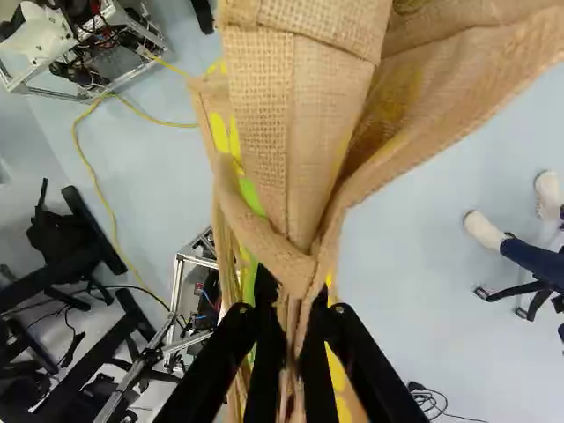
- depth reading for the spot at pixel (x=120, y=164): 43.8 inches
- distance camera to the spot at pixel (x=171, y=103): 40.2 inches
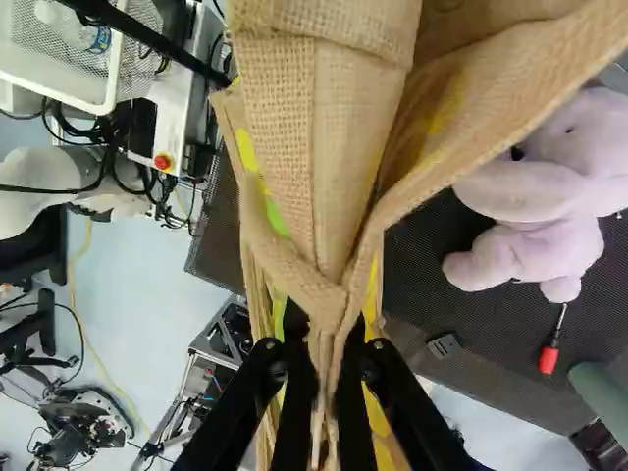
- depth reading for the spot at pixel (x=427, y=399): 3.8 inches
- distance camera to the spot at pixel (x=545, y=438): 58.5 inches
